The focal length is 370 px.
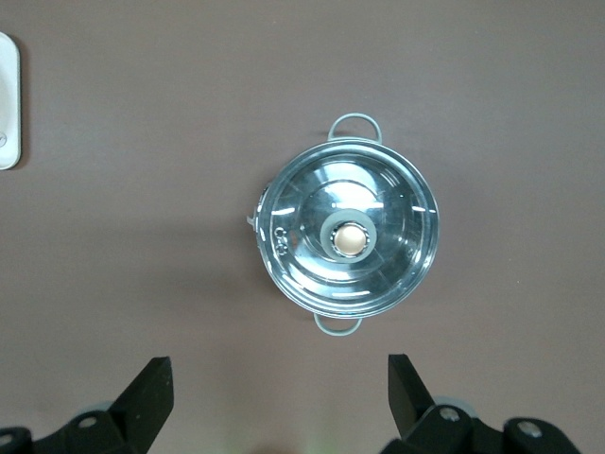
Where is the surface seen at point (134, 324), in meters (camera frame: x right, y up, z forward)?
(-0.308, -0.174, 0.658)

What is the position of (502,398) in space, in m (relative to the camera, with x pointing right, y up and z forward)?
(0.355, -0.306, 0.652)

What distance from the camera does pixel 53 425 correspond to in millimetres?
693

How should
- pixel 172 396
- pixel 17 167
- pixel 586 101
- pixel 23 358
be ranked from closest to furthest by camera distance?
pixel 172 396 → pixel 586 101 → pixel 17 167 → pixel 23 358

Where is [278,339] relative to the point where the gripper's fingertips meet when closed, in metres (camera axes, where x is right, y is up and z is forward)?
(-0.037, -0.138, 0.489)

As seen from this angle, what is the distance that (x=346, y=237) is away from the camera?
17.24 inches

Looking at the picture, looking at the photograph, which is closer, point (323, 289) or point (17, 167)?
point (323, 289)

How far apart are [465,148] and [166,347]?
0.623 meters

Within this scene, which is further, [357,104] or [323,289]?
[357,104]

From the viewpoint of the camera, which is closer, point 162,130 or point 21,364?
point 162,130

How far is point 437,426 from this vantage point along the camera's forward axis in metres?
0.099

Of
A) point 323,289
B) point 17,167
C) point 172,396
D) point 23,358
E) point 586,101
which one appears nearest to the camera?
point 172,396

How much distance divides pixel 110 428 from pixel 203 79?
0.585 meters

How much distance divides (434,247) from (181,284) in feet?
1.403

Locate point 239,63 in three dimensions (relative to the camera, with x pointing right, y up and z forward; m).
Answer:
(-0.105, 0.265, 0.586)

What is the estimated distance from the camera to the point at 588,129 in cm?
57.9

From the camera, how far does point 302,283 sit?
524 millimetres

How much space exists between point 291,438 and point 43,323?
0.506 metres

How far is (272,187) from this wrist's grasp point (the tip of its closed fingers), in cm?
35.0

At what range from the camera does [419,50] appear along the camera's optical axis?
57.3 cm

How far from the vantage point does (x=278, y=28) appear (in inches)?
22.67

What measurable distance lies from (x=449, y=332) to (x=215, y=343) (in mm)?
416

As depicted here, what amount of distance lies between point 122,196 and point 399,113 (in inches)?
19.08

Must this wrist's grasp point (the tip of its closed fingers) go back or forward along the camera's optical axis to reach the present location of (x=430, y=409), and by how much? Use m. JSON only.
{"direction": "back", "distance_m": 0.053}

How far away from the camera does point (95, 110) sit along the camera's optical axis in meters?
0.605

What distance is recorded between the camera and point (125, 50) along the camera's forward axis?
58.9cm

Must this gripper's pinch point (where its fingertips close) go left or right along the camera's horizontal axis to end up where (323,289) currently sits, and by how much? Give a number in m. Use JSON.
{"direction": "right", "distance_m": 0.038}
